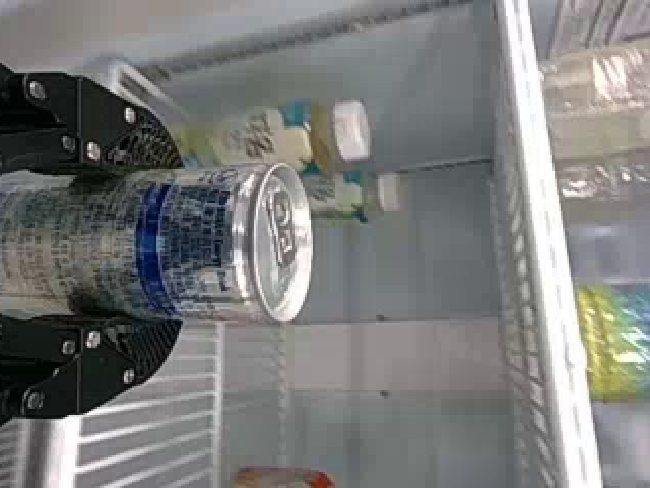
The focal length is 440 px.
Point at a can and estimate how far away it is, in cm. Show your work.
Pixel: (155, 245)
Edge pixels: (135, 173), (135, 316)
Size in the image = 316 - 173 = 143 px
Actual size ≈ 4.7 cm
Distance = focal length · actual size / size in the image = 440 · 4.7 / 143 = 14.5 cm
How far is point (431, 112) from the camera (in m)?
0.433
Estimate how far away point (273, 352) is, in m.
0.581
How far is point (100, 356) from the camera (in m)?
0.130
